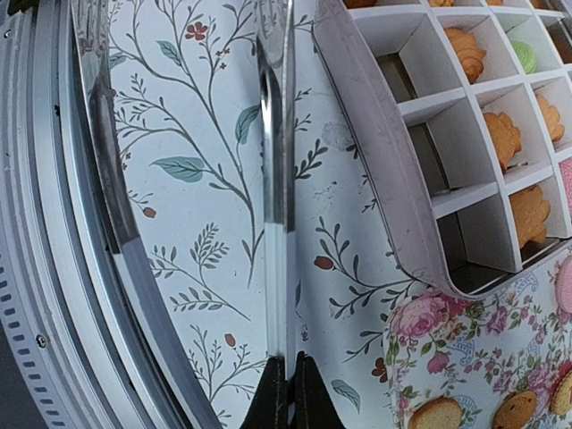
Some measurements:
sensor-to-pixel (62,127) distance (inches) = 6.7
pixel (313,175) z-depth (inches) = 6.6
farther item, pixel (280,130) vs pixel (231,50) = pixel (231,50)
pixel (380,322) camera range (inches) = 6.4
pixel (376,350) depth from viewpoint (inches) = 6.4
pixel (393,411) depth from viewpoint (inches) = 6.2
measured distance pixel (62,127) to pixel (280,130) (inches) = 7.2
